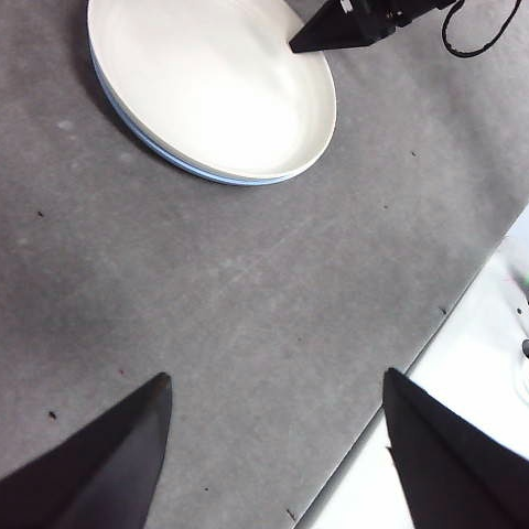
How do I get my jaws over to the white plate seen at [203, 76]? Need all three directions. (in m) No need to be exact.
0.06 m to the left; 0.07 m up; 0.33 m forward
